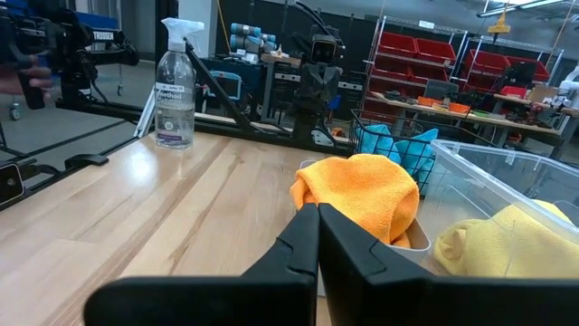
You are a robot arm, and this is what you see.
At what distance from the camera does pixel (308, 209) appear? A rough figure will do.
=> about 10 centimetres
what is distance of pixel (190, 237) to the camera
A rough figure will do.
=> about 36 centimetres
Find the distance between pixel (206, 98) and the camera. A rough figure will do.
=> about 279 centimetres
